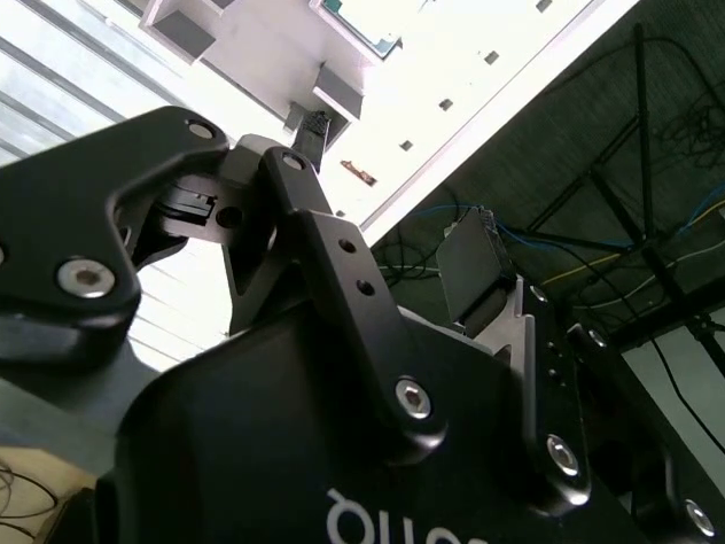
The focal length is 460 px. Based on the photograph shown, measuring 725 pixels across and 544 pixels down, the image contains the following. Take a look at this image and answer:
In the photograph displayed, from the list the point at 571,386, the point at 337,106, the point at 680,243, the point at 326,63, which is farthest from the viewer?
the point at 680,243

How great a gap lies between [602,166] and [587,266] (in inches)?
13.51

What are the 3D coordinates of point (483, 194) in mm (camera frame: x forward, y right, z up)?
(1276, 338, 217)

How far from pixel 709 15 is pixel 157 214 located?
1.301 m

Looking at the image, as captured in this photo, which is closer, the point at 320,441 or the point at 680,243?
the point at 320,441

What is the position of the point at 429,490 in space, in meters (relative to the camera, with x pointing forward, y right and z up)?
(0.067, 0.010, -0.032)

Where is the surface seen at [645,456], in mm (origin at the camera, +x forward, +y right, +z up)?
(98, 61, -40)

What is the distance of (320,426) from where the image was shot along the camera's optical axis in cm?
6.7

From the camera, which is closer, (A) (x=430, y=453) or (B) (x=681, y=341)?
(A) (x=430, y=453)

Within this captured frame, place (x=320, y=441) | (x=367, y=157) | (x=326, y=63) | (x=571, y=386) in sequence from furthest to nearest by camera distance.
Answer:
(x=367, y=157) > (x=326, y=63) > (x=571, y=386) > (x=320, y=441)

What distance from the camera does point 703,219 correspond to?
1293mm

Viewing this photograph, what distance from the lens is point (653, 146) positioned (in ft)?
3.810

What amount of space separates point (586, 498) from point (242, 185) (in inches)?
3.53

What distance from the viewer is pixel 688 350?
1089 millimetres

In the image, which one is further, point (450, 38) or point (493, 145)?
point (493, 145)

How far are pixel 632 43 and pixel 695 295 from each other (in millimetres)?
874

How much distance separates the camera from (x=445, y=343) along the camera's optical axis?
96 millimetres

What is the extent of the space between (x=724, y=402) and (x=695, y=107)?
70.6cm

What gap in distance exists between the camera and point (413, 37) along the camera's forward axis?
0.277 metres

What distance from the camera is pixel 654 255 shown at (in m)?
0.975

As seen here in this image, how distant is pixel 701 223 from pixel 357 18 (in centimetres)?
143.3

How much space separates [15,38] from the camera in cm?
29.1

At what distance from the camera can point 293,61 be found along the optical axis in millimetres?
288
